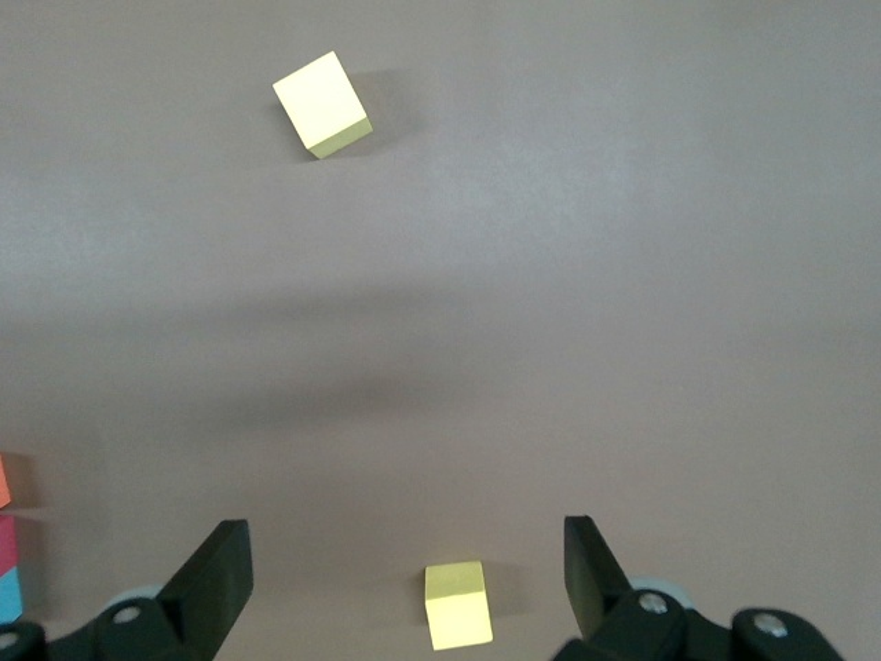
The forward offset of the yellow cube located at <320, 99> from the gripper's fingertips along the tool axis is 0.322 metres.
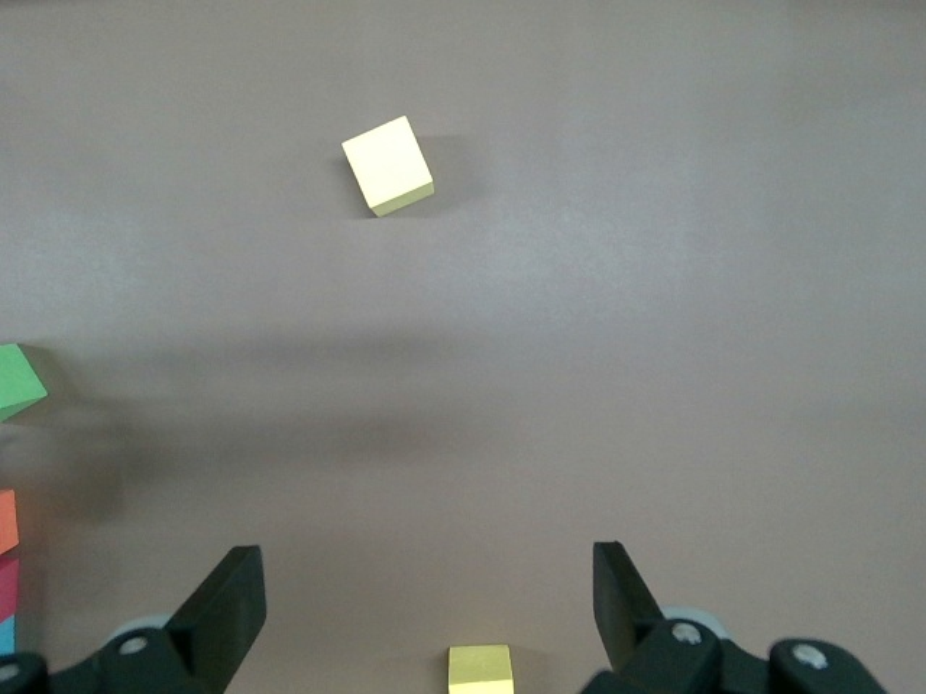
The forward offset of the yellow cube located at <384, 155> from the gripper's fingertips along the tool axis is 0.342 metres.
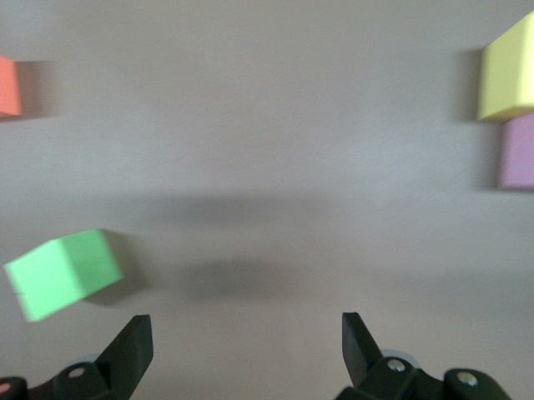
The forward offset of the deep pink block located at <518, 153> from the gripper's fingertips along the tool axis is 0.127 metres.
